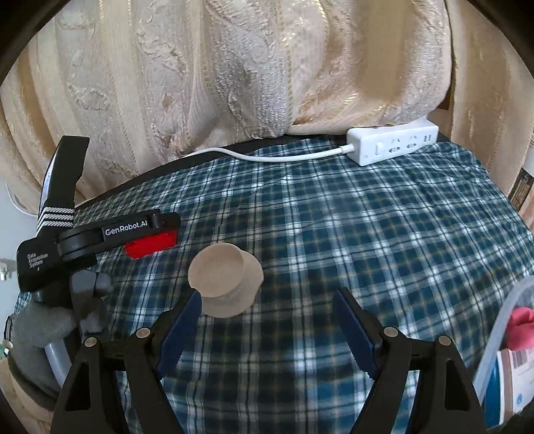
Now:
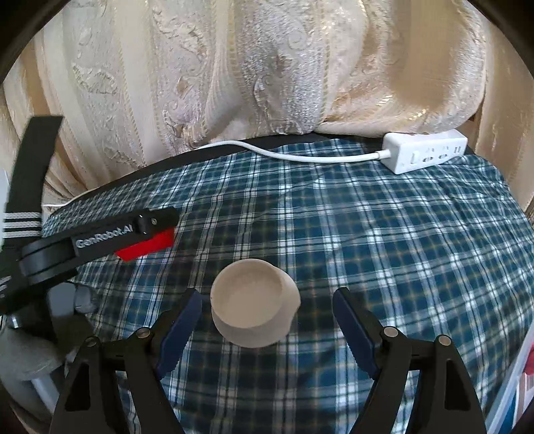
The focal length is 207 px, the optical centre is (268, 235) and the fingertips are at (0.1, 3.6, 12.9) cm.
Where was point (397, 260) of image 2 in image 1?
[354, 240]
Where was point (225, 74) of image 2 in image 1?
[201, 90]
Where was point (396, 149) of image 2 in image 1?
[358, 142]
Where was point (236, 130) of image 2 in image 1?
[218, 137]
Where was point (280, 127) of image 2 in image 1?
[255, 133]
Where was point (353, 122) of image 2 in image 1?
[320, 122]
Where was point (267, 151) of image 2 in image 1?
[243, 154]
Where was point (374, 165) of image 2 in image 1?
[340, 159]
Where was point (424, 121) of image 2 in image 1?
[384, 114]
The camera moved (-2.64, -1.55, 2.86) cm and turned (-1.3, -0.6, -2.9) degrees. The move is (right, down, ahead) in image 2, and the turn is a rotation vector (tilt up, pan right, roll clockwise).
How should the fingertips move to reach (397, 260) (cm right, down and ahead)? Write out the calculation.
In image 1: (354, 240)
Lens distortion: too large to triangulate
Depth ≈ 14.2 cm
Right of the camera ≈ 10.4 cm
Down from the camera ≈ 2.0 cm
From the fingertips = (right, down, depth) − fingertips = (10.4, 2.0, 14.2) − (0.1, 3.6, 12.9) = (10.3, -1.6, 1.3) cm
Would closing now pinch that exact spot? no
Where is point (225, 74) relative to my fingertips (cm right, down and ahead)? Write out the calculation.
In image 1: (201, 90)
Lens distortion: too large to triangulate
Depth ≈ 19.0 cm
Right of the camera ≈ -5.2 cm
Down from the camera ≈ -19.5 cm
From the fingertips = (right, down, depth) − fingertips = (-5.2, -19.5, 19.0) − (0.1, 3.6, 12.9) = (-5.3, -23.1, 6.1) cm
Would closing now pinch that exact spot? no
